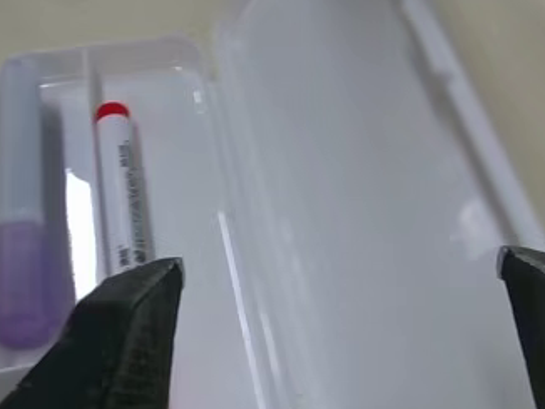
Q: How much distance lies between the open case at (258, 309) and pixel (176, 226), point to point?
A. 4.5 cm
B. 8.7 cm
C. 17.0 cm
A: A.
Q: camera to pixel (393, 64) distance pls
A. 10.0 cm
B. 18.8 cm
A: B.
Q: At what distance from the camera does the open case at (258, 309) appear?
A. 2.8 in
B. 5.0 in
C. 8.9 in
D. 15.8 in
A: C.
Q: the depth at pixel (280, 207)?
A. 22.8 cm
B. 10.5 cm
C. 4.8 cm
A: A.
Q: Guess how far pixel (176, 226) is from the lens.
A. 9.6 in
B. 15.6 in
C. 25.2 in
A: A.
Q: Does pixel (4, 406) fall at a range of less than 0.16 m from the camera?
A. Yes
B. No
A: A.
